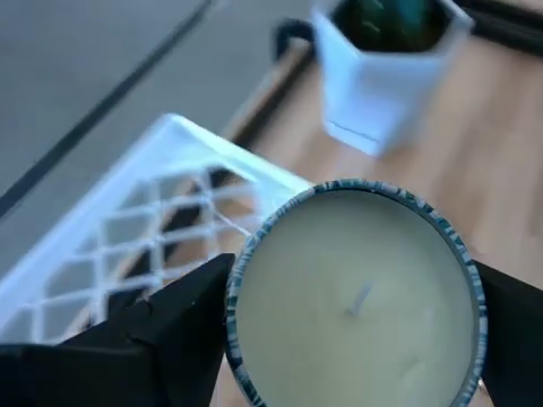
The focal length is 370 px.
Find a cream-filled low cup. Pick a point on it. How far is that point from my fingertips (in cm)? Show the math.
Where the fingertips would meet: pixel (344, 271), depth ~ 11.0 cm
Cream-filled low cup: pixel (356, 310), depth ~ 8.3 cm
Forward = object depth - fingertip depth = 8.3 - 11.0 = -2.7 cm
Right of the fingertips ~ 0.0 cm
Down from the fingertips ~ 0.4 cm
Total distance = sqrt(forward**2 + right**2 + down**2) = sqrt((-2.7)**2 + 0.0**2 + 0.4**2) = 2.7 cm
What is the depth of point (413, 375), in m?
0.079
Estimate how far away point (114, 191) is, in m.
0.240
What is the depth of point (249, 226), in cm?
39.5
